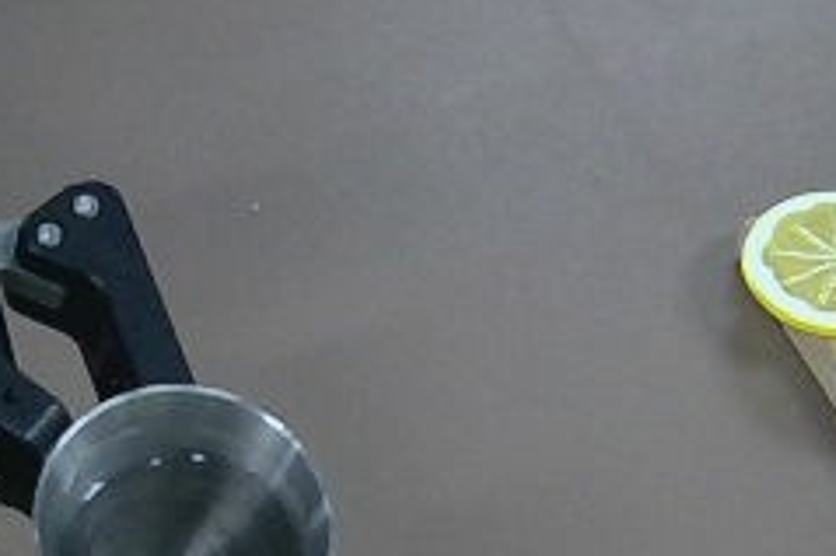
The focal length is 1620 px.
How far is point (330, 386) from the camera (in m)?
0.523
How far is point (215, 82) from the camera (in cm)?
60.3
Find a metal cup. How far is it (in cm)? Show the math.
Pixel: (183, 526)
Endpoints: (36, 526), (330, 526)
Size in the image = 330 - 36 = 294 px
Physical size ≈ 4.8 cm
Depth = focal length · physical size / size in the image = 1620 · 4.8 / 294 = 26.4 cm
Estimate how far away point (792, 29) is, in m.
0.602
